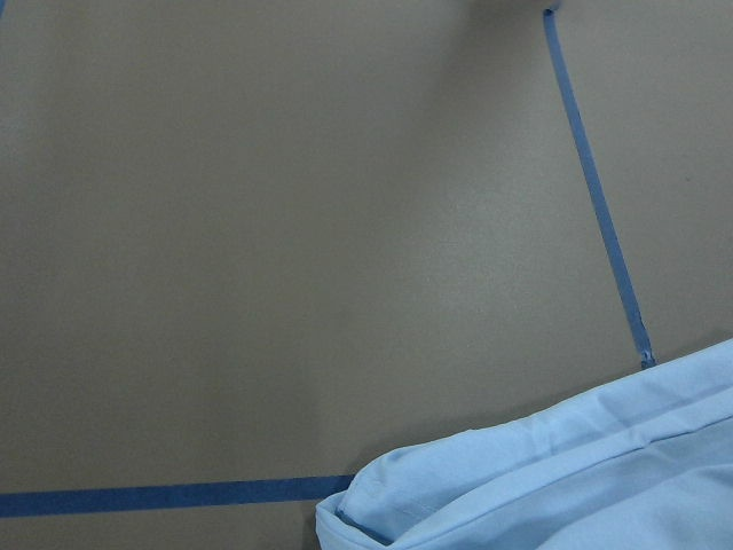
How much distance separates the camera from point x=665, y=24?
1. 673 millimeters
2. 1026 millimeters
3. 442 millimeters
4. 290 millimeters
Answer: 3. 442 millimeters
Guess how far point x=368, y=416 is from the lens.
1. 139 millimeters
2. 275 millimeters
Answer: 2. 275 millimeters
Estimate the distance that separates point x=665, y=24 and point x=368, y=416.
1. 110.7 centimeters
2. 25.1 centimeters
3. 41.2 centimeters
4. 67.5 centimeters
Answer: 3. 41.2 centimeters
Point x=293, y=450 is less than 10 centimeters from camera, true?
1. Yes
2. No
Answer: 2. No
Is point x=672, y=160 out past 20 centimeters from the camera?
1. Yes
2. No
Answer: 1. Yes
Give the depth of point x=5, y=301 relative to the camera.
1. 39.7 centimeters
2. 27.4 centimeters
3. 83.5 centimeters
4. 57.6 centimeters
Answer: 2. 27.4 centimeters
